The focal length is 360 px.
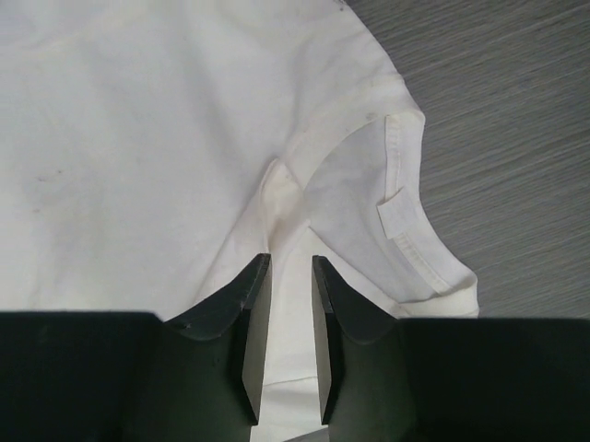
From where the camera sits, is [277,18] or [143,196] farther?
[143,196]

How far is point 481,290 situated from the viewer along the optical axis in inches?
11.15

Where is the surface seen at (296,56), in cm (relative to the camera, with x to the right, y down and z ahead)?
(0.0, -10.8, 23.7)

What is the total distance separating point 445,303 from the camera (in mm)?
274

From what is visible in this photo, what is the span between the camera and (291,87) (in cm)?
24.1

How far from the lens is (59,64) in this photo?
232mm

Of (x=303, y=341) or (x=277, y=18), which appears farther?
(x=303, y=341)

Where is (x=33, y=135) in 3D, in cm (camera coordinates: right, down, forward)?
(-17.8, -5.7, 24.2)

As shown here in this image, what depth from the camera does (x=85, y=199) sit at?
253 millimetres

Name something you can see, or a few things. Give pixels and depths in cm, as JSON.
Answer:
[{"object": "shirt", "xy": [138, 138], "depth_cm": 24.5}, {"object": "collar", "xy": [415, 230], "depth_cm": 26.7}]

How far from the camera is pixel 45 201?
0.25 metres

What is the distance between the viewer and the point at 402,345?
4.2 centimetres

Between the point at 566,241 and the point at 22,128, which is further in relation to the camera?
the point at 566,241

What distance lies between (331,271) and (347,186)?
14.1 cm

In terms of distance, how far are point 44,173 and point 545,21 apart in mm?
356

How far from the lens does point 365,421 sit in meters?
0.06

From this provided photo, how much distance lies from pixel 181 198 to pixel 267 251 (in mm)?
72

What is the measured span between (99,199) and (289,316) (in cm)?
16.3
